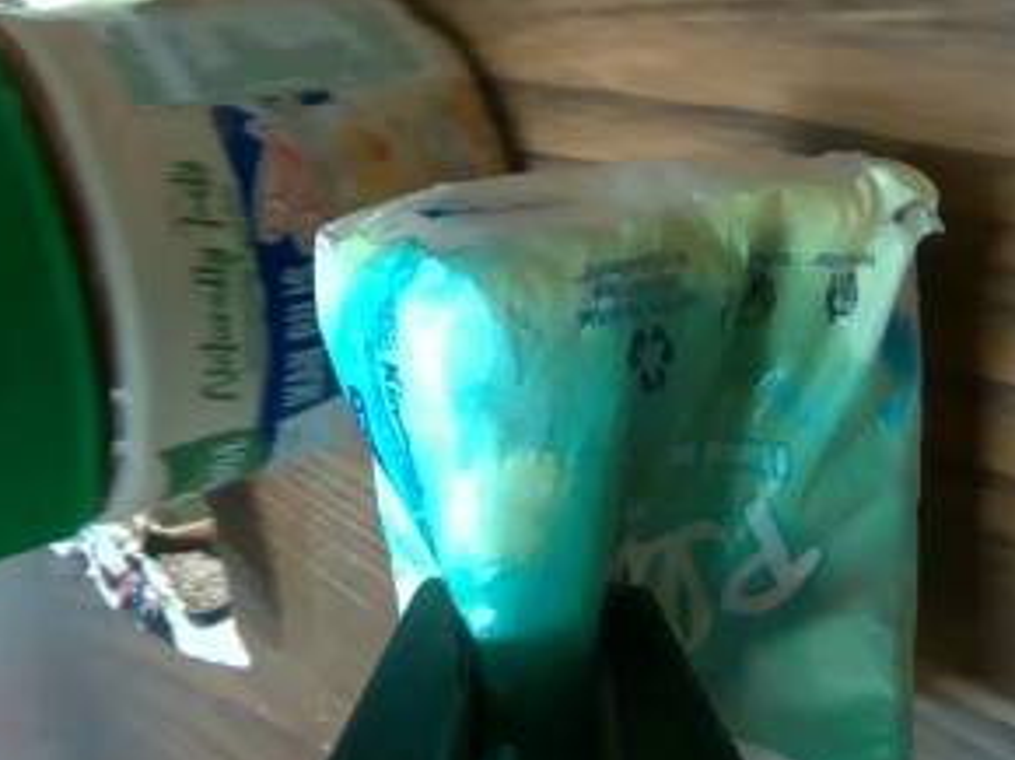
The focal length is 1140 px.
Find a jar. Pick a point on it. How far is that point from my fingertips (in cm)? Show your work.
Where the fingertips would meet: at (569, 643), depth ≈ 9.5 cm
Jar: at (40, 183), depth ≈ 11.8 cm
Ahead = object depth - fingertip depth = 11.8 - 9.5 = 2.3 cm
Right of the fingertips ≈ -5.5 cm
Down from the fingertips ≈ -3.9 cm
Distance = √(ahead² + right² + down²) = √(2.3² + (-5.5)² + (-3.9)²) = 7.1 cm
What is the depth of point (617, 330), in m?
0.084
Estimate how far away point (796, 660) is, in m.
0.101
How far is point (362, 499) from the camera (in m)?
0.216
